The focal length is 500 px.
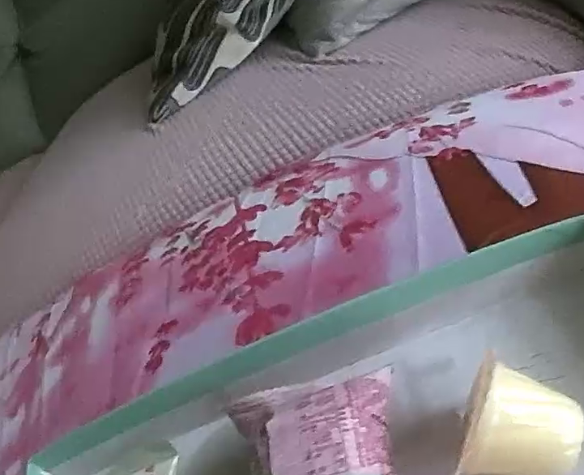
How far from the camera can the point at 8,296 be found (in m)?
0.432

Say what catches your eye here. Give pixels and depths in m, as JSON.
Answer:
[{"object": "mint-rimmed tray", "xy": [338, 321], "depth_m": 0.192}, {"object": "jelly cup", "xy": [520, 430], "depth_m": 0.123}]

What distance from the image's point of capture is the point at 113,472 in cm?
20.2

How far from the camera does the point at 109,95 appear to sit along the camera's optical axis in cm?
71.4

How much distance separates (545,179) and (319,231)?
122 mm

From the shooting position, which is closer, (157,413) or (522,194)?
(157,413)

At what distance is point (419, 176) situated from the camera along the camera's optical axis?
0.270m

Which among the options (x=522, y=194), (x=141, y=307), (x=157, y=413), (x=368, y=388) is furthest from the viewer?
(x=141, y=307)

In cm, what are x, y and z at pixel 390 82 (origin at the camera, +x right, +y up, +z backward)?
(6.9, 12.2, -36.9)

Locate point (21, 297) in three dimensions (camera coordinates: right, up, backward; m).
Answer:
(-0.255, -0.037, -0.415)

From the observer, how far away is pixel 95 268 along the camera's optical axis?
1.243 ft

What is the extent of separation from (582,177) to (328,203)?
13.9cm

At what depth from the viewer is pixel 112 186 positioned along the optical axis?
1.450 feet

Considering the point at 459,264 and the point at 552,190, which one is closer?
the point at 459,264

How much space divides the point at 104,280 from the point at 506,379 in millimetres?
288

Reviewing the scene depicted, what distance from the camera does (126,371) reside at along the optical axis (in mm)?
262

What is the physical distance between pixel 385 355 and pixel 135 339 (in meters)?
0.153

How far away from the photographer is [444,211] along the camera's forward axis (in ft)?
0.797
